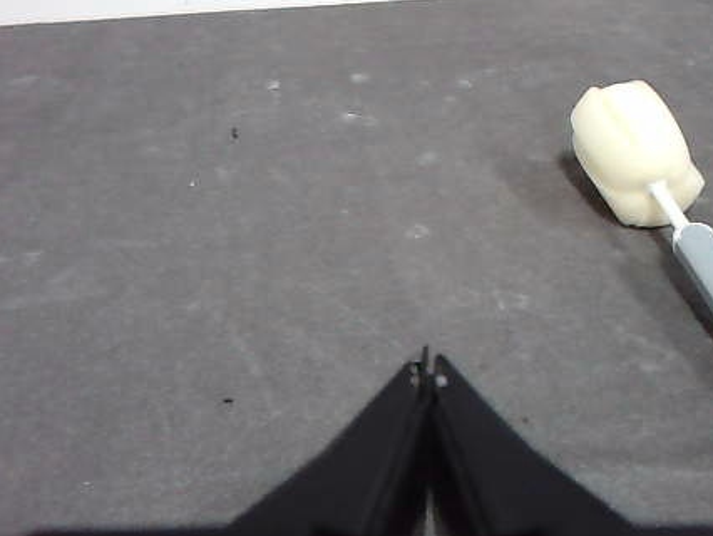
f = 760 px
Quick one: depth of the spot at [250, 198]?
Close to 430mm.
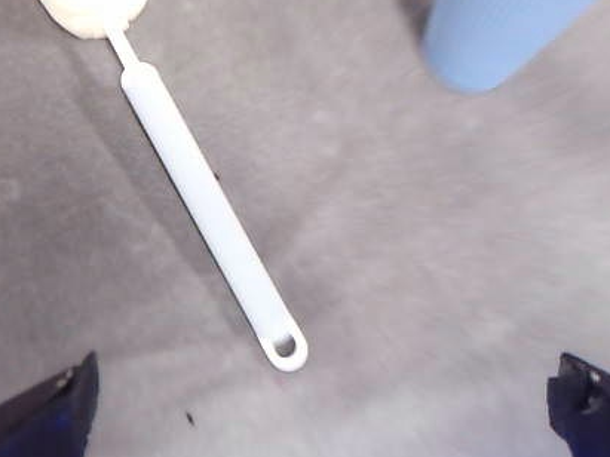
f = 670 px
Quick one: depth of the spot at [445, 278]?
Close to 352mm.
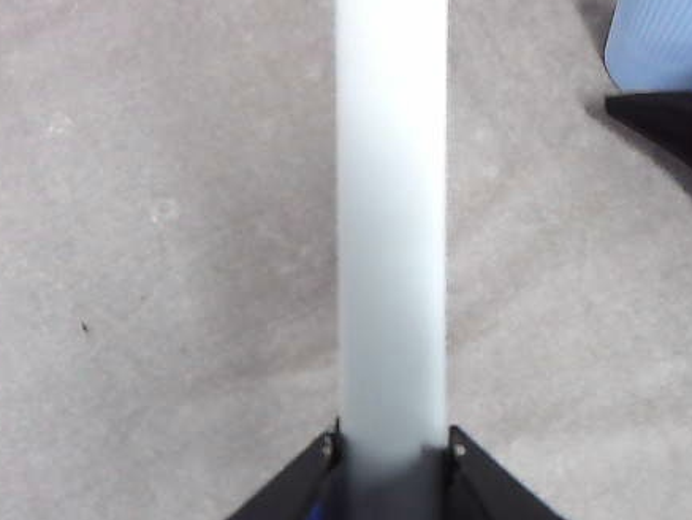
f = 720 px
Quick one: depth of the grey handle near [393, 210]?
Close to 110mm.
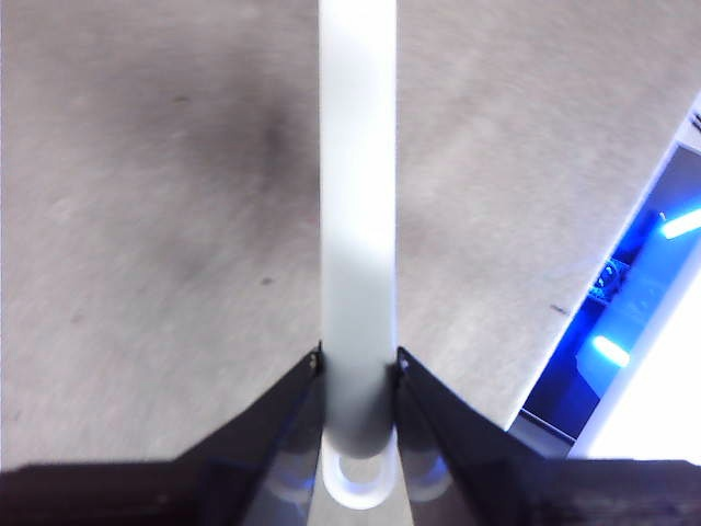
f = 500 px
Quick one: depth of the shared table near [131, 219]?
Close to 301mm.
